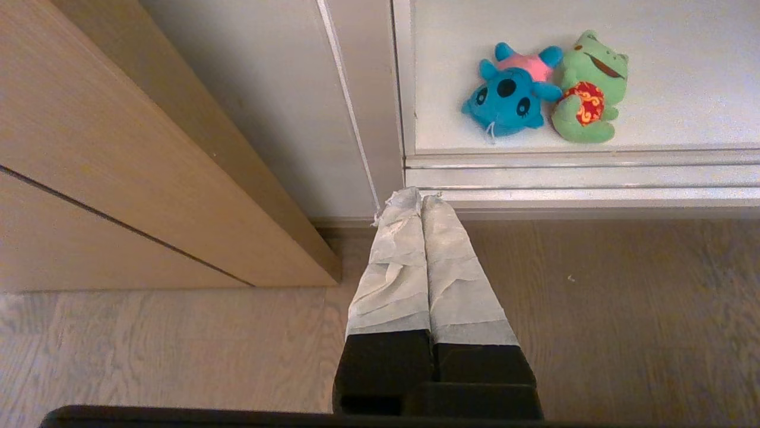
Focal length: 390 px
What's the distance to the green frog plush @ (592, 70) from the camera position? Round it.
67 cm.

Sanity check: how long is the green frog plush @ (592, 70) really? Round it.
19 cm.

